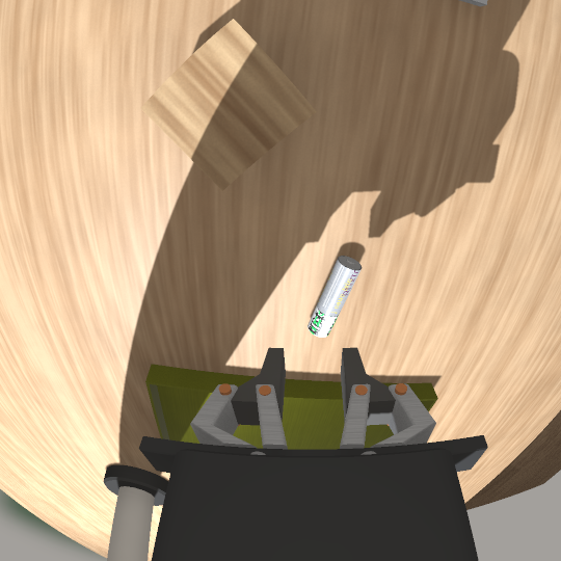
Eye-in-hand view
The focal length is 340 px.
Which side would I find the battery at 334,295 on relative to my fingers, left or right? right
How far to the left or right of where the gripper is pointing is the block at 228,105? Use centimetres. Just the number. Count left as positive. 2.7
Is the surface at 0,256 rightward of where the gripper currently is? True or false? False.
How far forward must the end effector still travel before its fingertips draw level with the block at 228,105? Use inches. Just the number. 0.6
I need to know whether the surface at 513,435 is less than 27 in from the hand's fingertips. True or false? True.
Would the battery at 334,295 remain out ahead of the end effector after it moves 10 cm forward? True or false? False.
